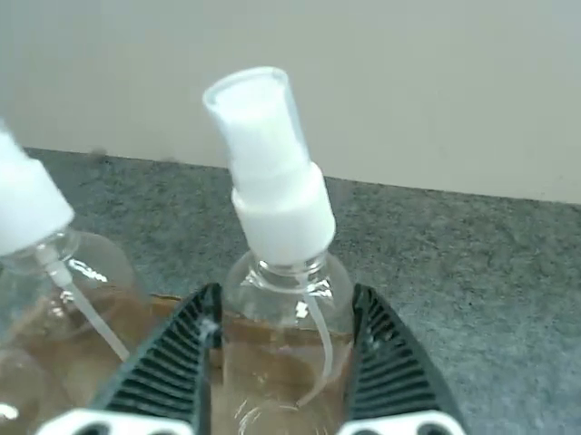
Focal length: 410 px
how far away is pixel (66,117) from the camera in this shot Roughly 329 mm.
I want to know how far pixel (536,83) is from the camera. Roughly 245 mm.
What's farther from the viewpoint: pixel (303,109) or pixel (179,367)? Pixel (303,109).
